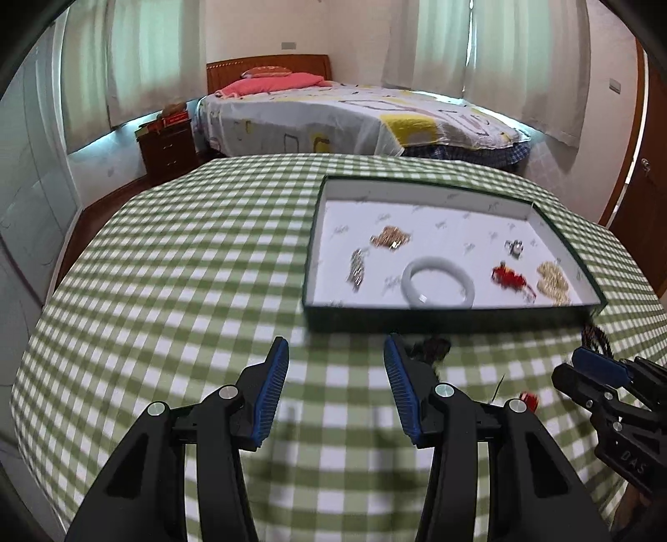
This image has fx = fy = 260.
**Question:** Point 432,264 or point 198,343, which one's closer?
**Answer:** point 198,343

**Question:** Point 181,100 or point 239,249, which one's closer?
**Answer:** point 239,249

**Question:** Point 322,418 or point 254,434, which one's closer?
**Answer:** point 254,434

